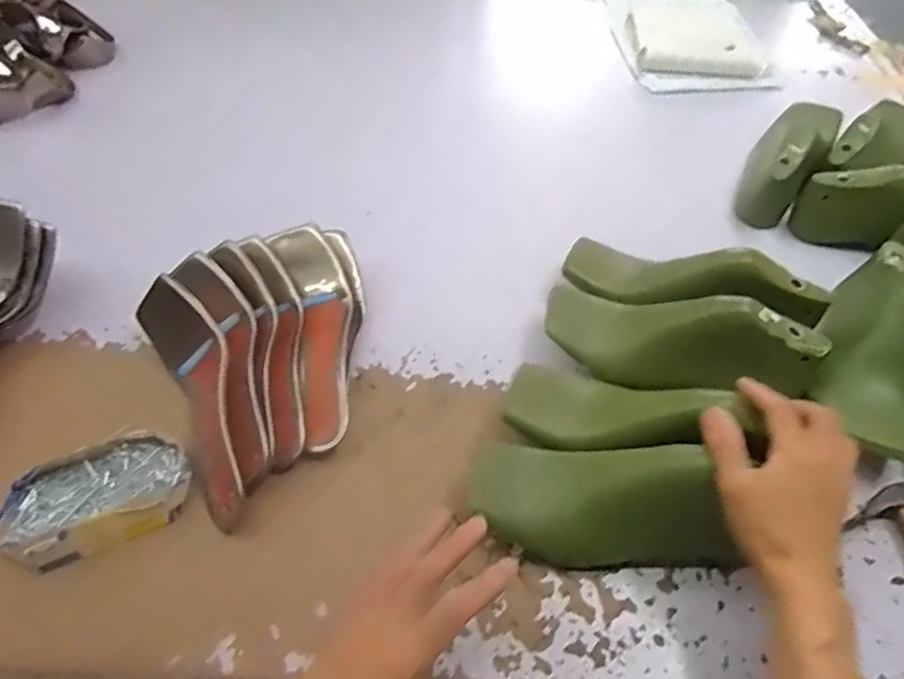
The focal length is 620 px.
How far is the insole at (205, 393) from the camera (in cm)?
52.1
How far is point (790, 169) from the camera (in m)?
0.717
